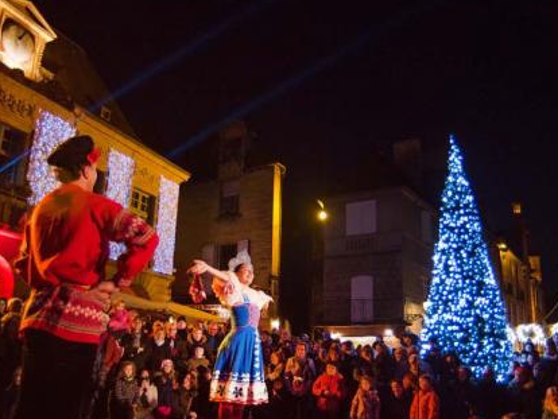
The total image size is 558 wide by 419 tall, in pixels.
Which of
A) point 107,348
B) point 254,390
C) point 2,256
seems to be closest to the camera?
point 254,390

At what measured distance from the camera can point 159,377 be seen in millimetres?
8648

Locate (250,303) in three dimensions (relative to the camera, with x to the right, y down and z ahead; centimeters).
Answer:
(-34, 111, 554)

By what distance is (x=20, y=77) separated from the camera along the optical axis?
15183 mm

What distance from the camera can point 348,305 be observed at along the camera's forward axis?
2493 centimetres

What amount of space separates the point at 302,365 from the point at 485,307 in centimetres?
795

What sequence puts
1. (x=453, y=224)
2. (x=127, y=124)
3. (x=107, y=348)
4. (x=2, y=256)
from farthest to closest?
1. (x=127, y=124)
2. (x=453, y=224)
3. (x=2, y=256)
4. (x=107, y=348)

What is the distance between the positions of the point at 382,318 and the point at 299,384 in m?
14.7

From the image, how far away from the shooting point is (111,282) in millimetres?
2727

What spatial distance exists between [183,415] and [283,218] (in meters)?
17.8

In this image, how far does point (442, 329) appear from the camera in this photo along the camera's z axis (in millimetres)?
15572

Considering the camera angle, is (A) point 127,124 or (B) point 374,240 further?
(B) point 374,240

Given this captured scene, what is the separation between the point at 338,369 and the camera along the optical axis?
421 inches

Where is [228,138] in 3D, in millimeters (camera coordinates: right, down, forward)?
(-2700, -3729, 25859)

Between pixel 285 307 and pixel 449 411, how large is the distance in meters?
16.3

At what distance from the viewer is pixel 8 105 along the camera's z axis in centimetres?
1486

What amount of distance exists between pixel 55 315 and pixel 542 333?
32.7m

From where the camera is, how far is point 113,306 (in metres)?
9.18

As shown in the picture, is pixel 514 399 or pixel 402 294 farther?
pixel 402 294

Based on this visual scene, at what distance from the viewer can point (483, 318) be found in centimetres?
1524

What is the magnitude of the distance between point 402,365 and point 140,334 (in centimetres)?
598

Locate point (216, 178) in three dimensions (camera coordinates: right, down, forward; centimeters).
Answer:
(-335, -159, 2569)
